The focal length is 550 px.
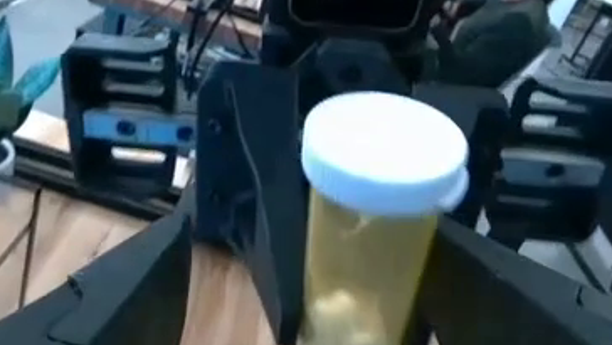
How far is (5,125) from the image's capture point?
1.899 ft

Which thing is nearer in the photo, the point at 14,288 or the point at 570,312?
the point at 570,312

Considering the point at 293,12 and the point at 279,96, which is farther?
the point at 293,12

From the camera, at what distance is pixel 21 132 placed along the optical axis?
2.570 ft

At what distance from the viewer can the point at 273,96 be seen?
0.512 ft

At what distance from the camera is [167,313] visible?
85 mm

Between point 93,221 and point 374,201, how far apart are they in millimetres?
679

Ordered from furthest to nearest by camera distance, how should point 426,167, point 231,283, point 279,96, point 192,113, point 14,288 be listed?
point 231,283
point 14,288
point 192,113
point 279,96
point 426,167

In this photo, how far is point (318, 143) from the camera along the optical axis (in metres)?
0.091

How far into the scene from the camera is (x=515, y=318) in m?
0.077

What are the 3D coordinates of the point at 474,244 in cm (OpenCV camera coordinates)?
(2.8, 1.2, 9.3)

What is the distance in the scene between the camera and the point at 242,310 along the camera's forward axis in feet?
2.163

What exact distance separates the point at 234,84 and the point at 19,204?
387 mm

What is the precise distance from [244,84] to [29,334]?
10.8 cm

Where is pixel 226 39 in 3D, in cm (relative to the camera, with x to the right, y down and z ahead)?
(-25.0, -41.3, 166.1)

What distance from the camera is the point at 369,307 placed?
105 millimetres

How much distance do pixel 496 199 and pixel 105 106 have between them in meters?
0.135

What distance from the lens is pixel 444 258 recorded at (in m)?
0.097

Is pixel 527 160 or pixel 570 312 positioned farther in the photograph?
pixel 527 160

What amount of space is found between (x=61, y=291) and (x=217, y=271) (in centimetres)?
64.6

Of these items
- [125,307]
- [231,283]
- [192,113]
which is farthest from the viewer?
[231,283]

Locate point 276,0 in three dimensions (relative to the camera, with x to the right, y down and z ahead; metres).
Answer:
(-0.010, -0.058, 0.181)

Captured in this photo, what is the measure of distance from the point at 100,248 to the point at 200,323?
16.3 cm
